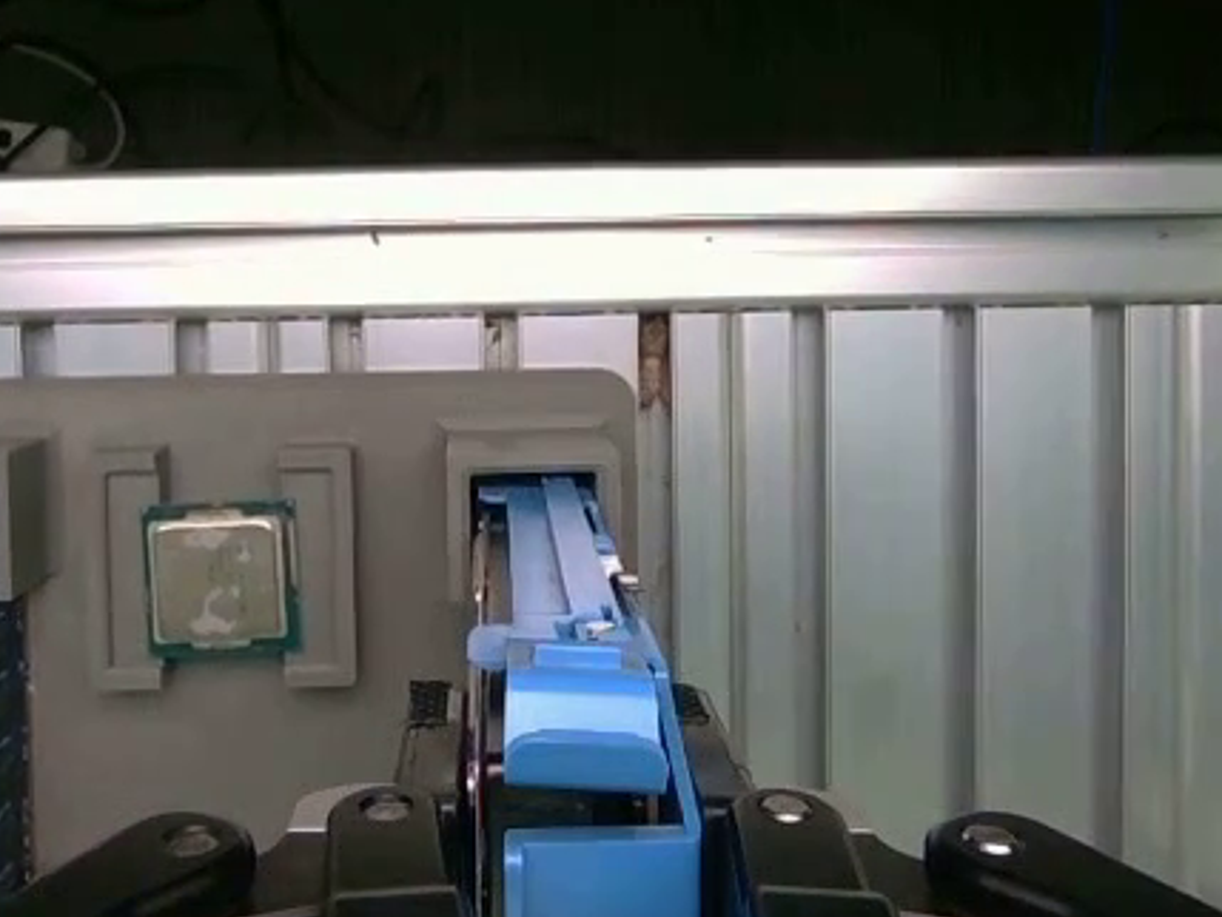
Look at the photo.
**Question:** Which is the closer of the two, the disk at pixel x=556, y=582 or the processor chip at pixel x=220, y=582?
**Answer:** That's the disk.

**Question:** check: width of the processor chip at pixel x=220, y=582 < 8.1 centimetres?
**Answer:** Yes.

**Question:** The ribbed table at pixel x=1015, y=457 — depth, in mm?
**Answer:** Close to 296 millimetres.

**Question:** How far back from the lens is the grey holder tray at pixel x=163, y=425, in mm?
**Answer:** It's about 282 millimetres away.

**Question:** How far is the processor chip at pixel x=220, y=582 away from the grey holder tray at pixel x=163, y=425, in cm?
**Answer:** Just about 4.2 centimetres.

